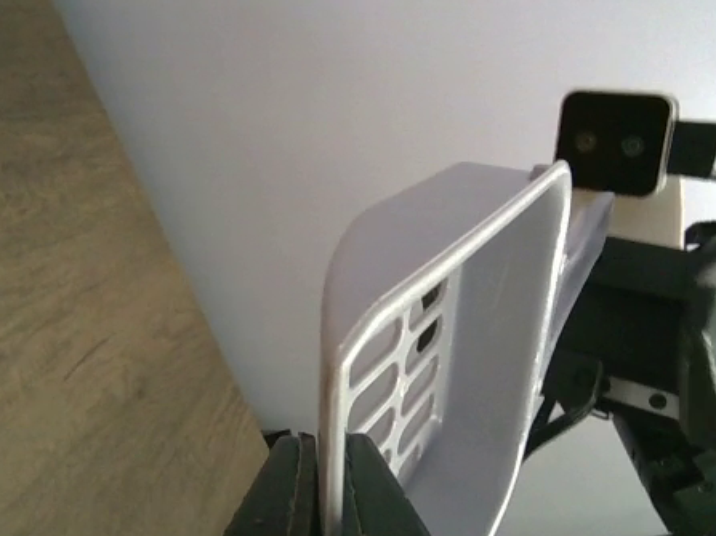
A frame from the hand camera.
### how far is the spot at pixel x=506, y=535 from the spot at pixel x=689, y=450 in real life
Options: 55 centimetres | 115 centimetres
55 centimetres

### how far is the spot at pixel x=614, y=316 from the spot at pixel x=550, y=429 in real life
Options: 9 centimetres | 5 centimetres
5 centimetres

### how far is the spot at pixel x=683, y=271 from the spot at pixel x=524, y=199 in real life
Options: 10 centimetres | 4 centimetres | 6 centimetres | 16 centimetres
16 centimetres

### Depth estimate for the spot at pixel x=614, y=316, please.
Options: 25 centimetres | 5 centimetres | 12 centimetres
25 centimetres

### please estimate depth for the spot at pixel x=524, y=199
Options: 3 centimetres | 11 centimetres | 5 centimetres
11 centimetres

